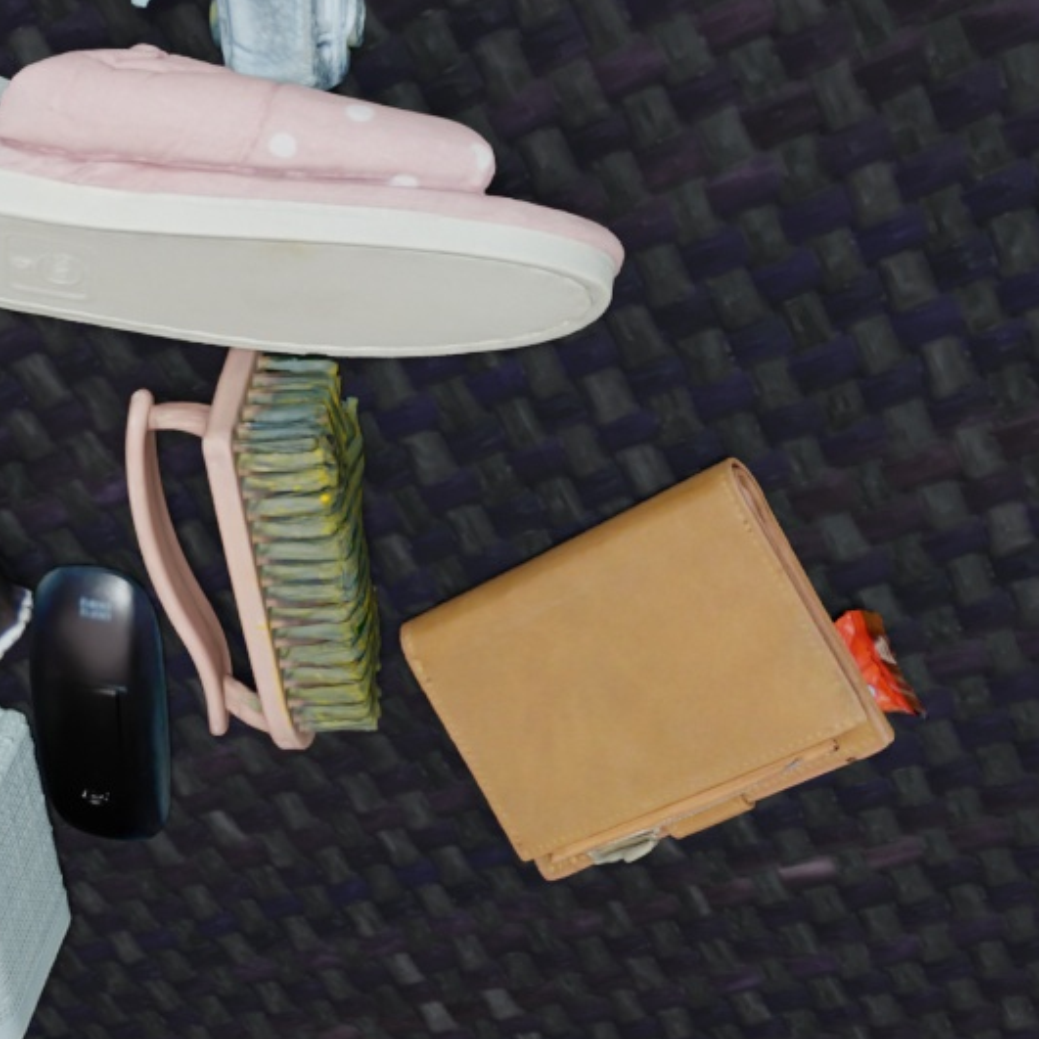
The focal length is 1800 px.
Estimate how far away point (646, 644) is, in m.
0.578
